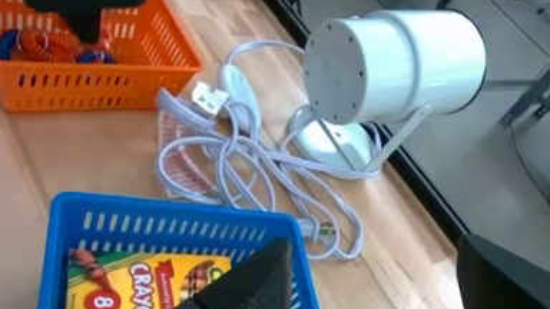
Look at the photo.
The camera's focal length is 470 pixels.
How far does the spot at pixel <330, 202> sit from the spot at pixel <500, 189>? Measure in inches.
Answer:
85.3
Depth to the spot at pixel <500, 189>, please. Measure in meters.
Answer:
2.294
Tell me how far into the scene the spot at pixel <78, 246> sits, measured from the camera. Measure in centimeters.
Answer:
29.1
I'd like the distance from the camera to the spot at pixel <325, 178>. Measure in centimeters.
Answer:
46.8
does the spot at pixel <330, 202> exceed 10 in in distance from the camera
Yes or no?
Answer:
yes
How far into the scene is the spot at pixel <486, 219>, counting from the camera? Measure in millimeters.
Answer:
2061
